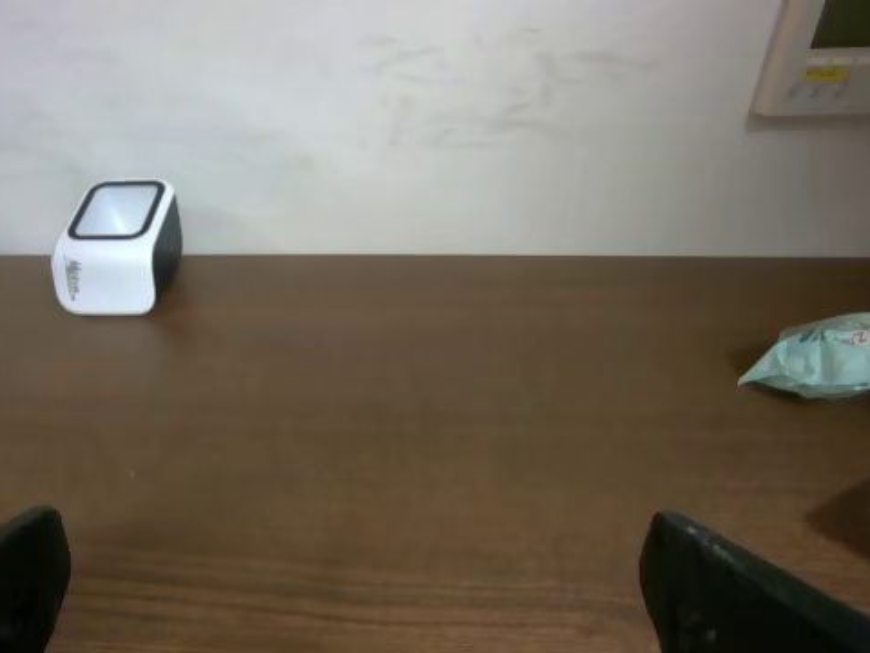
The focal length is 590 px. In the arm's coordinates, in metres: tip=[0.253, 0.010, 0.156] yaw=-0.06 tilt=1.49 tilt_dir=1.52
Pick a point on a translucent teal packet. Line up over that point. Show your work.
Translucent teal packet: at (838, 356)
Where the gripper would land: below the picture
Offset right in the picture ≈ 0.308 m
Offset up in the picture ≈ 0.257 m
Picture right, in the arm's axes = (cos(yaw), sin(yaw)) = (cos(-0.06), sin(-0.06)) = (0.998, -0.060)
Picture up, in the arm's axes = (-sin(yaw), cos(yaw)) = (0.060, 0.998)
Move = offset right × picture right + offset up × picture up = 0.308 × (0.998, -0.060) + 0.257 × (0.060, 0.998) = (0.323, 0.238) m
New position = tip + move = (0.253, 0.010) + (0.323, 0.238) = (0.576, 0.248) m
Length of the move = √(0.323² + 0.238²) = 0.401 m
Lined up before moving (within 0.02 m)? 0.401 ≥ 0.02, so no
